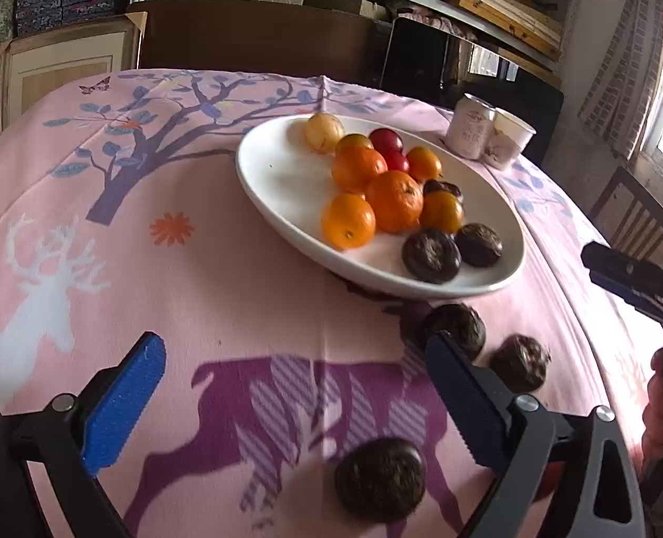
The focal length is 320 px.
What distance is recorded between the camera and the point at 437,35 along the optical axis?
2.929 ft

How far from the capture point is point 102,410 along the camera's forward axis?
62 millimetres

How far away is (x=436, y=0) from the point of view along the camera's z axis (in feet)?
2.877

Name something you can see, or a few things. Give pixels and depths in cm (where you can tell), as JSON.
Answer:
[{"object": "paper cup", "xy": [508, 137], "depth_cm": 40.8}, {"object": "drink can", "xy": [469, 125], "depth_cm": 40.9}, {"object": "chair", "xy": [639, 221]}, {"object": "white oval plate", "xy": [277, 174], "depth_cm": 26.4}]

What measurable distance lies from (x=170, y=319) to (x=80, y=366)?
0.193 feet

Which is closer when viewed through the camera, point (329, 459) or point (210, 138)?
point (329, 459)

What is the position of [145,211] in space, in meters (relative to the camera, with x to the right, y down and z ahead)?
(-0.137, -0.042, 0.208)

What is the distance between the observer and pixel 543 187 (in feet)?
1.425

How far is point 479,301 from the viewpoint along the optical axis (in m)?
0.234

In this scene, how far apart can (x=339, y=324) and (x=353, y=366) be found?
2.7 cm

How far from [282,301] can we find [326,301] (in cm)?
2.7

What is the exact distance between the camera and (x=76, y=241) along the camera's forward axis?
17.0 cm

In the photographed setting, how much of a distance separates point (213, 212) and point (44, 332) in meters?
0.146

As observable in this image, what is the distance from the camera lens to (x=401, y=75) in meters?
0.990

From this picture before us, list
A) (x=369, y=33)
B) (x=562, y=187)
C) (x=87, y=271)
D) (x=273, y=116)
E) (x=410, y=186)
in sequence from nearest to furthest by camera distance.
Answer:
(x=87, y=271), (x=410, y=186), (x=273, y=116), (x=369, y=33), (x=562, y=187)

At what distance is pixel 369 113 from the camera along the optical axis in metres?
0.462

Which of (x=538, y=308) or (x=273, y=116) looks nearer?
(x=538, y=308)

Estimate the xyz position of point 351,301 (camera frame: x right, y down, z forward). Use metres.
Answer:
(0.013, 0.020, 0.202)
